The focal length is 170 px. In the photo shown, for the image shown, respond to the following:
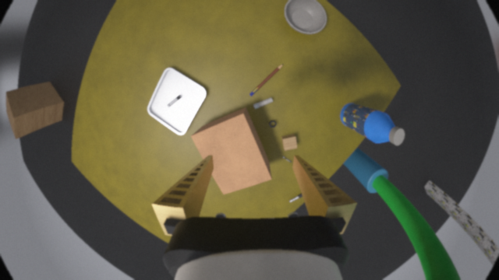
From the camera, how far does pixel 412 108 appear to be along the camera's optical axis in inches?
37.01

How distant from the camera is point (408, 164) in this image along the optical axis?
1.105 meters

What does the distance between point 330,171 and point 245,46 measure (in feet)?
1.291

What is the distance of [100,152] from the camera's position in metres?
0.450

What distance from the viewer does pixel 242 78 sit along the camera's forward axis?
0.367 meters

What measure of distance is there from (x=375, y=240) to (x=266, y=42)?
7.867ft

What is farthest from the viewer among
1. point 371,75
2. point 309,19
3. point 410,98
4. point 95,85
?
point 410,98

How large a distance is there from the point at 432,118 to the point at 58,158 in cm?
444.8

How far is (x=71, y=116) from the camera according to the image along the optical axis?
106.7 centimetres

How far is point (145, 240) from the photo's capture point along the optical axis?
61.43 inches

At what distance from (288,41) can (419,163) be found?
6.075ft

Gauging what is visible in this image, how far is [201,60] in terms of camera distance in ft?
1.163

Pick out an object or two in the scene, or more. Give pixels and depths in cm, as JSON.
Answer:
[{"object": "bottle", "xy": [371, 124], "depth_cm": 25.9}, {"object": "block", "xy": [289, 141], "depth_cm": 38.9}, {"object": "bowl", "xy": [305, 16], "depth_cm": 30.6}, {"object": "battery", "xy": [263, 103], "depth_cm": 37.4}, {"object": "box", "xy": [234, 152], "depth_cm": 33.8}, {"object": "tray", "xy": [183, 107], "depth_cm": 39.0}]

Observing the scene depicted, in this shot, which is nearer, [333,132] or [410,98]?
[333,132]

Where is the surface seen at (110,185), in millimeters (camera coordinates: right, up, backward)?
(-547, -179, -498)

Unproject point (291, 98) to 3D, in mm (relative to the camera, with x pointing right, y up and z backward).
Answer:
(96, 94, -378)

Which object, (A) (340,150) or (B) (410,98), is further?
(B) (410,98)

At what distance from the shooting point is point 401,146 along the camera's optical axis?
1.050 metres
